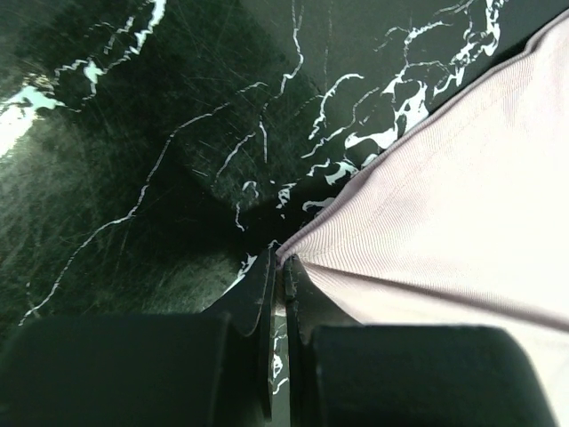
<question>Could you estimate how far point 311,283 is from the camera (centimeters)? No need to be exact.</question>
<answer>Depth: 10 cm.</answer>
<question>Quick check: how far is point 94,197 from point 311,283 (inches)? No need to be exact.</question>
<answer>Approximately 3 in.</answer>
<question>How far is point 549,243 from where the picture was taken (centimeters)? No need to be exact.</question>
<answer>Roughly 26 cm from the viewpoint.</answer>
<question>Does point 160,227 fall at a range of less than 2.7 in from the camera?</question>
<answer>no</answer>
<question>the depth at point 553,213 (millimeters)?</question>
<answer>It's 256 mm away.</answer>
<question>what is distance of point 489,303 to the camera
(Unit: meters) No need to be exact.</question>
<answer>Around 0.24 m.</answer>
